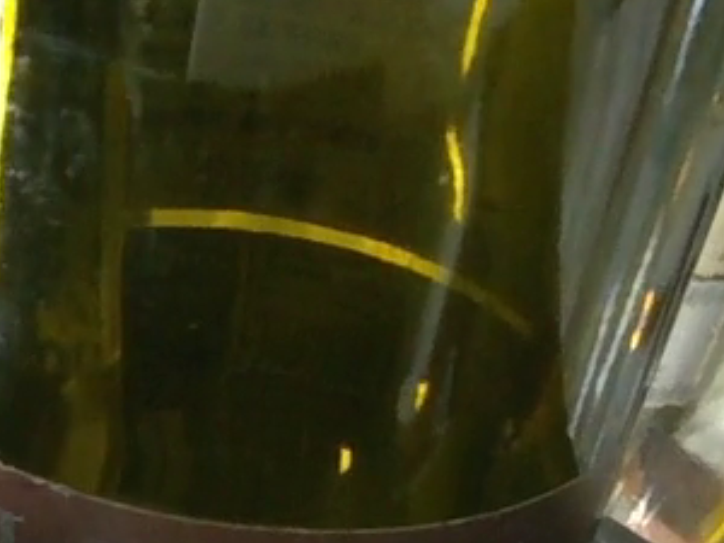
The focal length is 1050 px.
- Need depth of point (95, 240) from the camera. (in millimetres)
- It's 68 millimetres away.
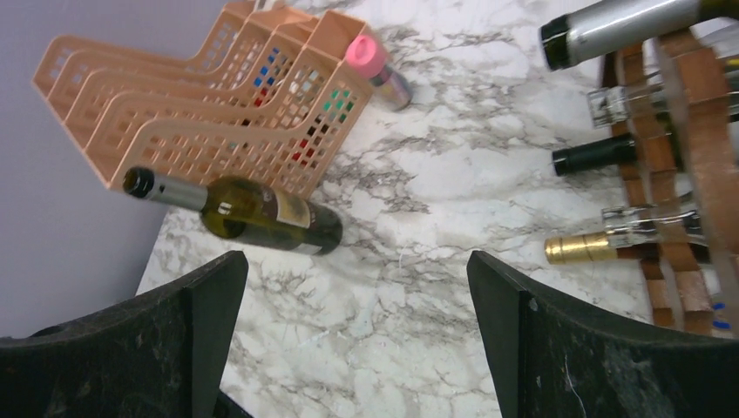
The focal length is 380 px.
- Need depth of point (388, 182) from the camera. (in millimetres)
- It's 540 millimetres away.
